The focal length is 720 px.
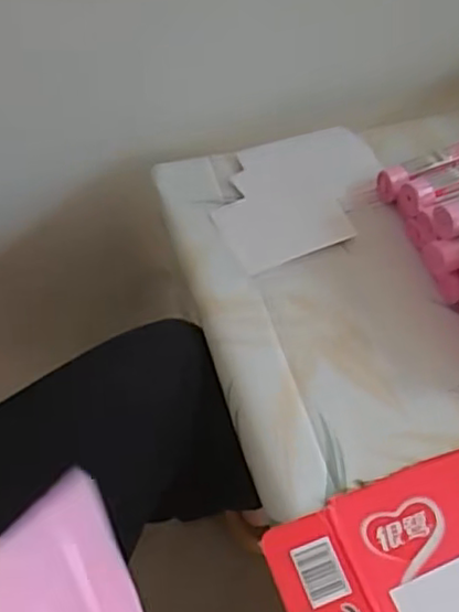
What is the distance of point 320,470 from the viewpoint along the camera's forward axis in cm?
50.7

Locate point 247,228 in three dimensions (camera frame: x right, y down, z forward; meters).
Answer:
(0.016, -0.066, 0.613)

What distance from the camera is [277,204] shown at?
61.9cm

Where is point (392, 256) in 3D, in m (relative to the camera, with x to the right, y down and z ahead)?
(0.136, -0.042, 0.603)

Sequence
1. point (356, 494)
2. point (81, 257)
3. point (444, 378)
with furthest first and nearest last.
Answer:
point (81, 257) > point (444, 378) > point (356, 494)

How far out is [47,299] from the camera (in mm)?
790

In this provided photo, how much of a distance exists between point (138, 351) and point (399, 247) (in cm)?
23.5

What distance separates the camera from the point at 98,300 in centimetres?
80.2

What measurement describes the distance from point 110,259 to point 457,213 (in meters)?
0.37

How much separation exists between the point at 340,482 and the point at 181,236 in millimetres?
245

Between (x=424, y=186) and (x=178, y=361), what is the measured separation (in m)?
0.24

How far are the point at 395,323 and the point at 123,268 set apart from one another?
1.069 ft

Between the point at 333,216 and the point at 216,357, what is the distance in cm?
16.6

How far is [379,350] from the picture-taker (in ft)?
1.83

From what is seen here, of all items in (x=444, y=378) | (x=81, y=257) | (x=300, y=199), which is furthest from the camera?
(x=81, y=257)

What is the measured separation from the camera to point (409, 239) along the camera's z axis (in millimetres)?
612

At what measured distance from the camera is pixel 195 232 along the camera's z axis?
0.61 metres

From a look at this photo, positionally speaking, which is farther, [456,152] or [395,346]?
[456,152]

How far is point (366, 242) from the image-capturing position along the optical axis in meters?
0.61

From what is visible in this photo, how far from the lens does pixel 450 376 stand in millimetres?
548

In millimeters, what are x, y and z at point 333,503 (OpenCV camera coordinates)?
(71, 134, 489)

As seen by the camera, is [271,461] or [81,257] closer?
[271,461]
